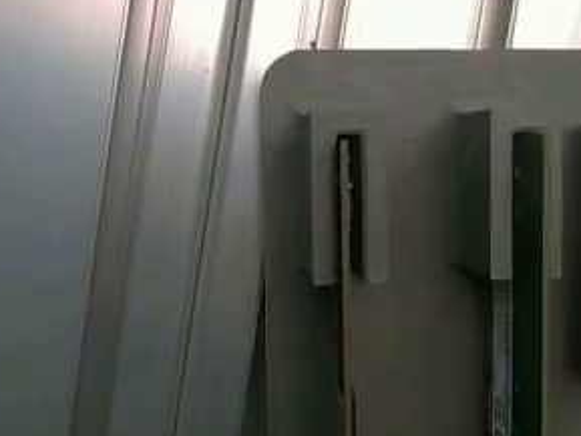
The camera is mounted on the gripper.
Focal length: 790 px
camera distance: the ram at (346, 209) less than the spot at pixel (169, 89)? Yes.
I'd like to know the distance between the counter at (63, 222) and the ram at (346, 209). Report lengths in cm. 7.0
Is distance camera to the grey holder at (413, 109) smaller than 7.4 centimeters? No.
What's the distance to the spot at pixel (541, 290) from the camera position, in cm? 15.6
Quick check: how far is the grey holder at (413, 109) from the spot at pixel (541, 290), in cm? 5.2
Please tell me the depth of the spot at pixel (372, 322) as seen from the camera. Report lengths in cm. 18.4
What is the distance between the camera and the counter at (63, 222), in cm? 18.6
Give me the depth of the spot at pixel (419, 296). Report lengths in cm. 18.4
